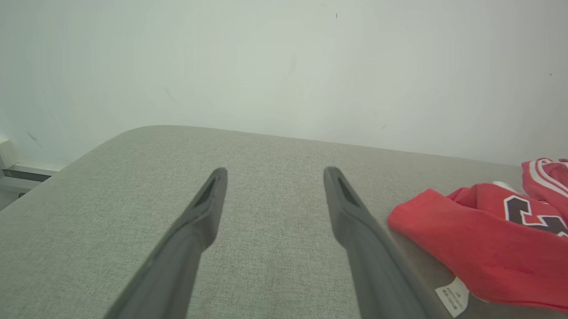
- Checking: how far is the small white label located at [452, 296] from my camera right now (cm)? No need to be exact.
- 22cm
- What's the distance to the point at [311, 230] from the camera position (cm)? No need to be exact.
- 26cm
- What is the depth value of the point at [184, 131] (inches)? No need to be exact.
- 19in
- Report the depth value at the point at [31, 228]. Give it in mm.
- 227mm
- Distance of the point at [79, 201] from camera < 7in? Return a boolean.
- false
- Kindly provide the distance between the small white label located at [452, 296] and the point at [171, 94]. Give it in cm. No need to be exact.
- 69cm
